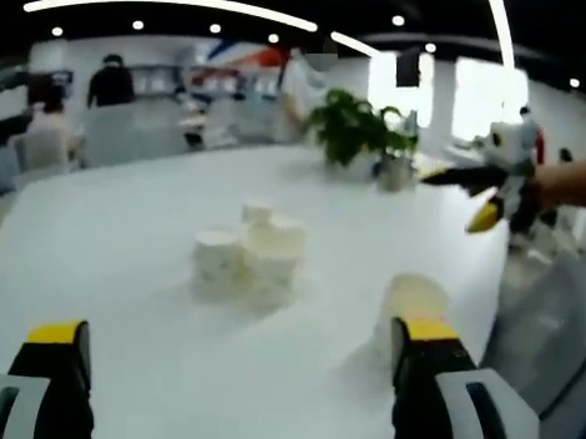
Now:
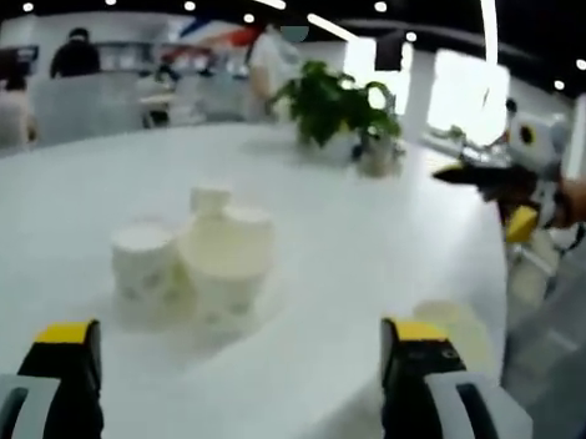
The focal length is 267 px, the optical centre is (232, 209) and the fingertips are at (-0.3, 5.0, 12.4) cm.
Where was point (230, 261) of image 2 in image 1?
[277, 250]
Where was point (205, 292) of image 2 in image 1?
[260, 271]
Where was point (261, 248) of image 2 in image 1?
[297, 244]
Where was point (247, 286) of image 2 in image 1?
[289, 265]
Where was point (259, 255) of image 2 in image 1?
[297, 247]
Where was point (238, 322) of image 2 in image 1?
[282, 293]
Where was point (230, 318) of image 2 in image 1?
[276, 289]
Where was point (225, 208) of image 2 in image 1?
[270, 219]
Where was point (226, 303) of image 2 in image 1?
[274, 278]
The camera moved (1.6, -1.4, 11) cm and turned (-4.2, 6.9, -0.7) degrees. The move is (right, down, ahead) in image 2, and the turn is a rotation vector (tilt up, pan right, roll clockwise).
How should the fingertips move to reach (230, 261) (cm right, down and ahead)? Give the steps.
Same point in image 1: (277, 250)
Lens distortion: small
Without the rotation = (277, 250) rotated by (4.2, -6.9, 0.7) degrees = (244, 230)
Parallax in y = 230 − 261 = -31 px
Pixels from centre = 230 − 209 = 21 px
Depth = (focal length × move down − pixels from centre × move ahead) ÷ parallax = (267 × (-1.4) − 21 × 11) ÷ (-31) = (-373.8 − 231) ÷ (-31) = -604.8 ÷ (-31) = 19.5 cm
Right of the camera = (x − centre x) × depth ÷ focal length = (230 − 232) × 19.5 ÷ 267 = -0.1 cm
Down from the camera = (y − centre y) × depth ÷ focal length = (261 − 209) × 19.5 ÷ 267 = 3.8 cm
From the fingertips = (right, down, depth) − fingertips = (-0.1, 3.8, 19.5) − (-0.3, 5.0, 12.4) = (0.2, -1.2, 7.1) cm
Would the fingertips close on that exact spot? no
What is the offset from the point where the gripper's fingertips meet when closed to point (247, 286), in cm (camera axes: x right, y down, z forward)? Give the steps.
Same point in image 1: (289, 265)
Lens distortion: small
Without the rotation = (289, 265) rotated by (4.2, -6.9, 0.7) degrees = (255, 244)
Parallax in y = 244 − 286 = -42 px
Pixels from centre = 244 − 209 = 35 px
Depth = (focal length × move down − pixels from centre × move ahead) ÷ parallax = (267 × (-1.4) − 35 × 11) ÷ (-42) = (-373.8 − 385) ÷ (-42) = -758.8 ÷ (-42) = 18.1 cm
Right of the camera ≈ 1.1 cm
Down from the camera ≈ 5.4 cm
From the fingertips = (right, down, depth) − fingertips = (1.1, 5.4, 18.1) − (-0.3, 5.0, 12.4) = (1.4, 0.4, 5.7) cm
Would the fingertips close on that exact spot? no
